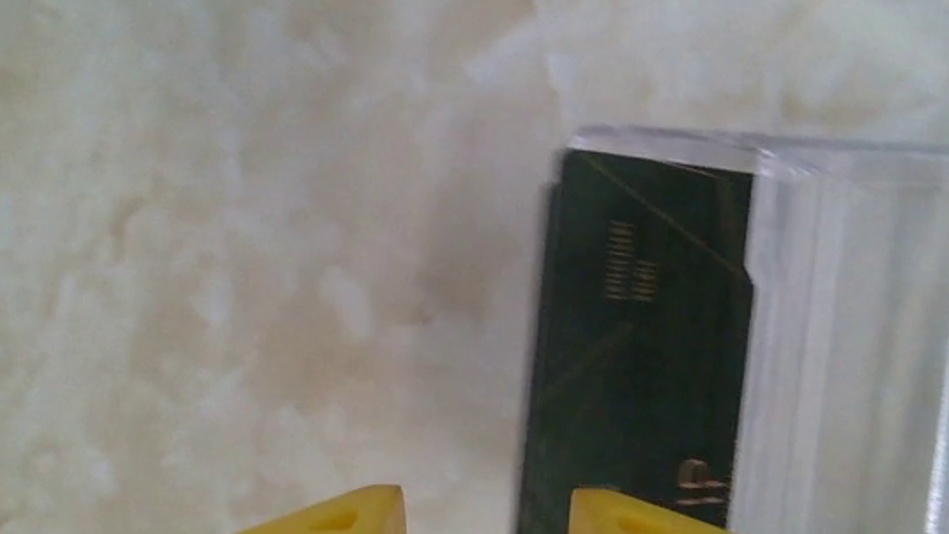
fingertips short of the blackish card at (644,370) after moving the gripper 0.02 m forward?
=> Yes.
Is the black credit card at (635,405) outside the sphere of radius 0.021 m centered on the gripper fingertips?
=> Yes.
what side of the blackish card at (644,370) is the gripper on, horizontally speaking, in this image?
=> Left.
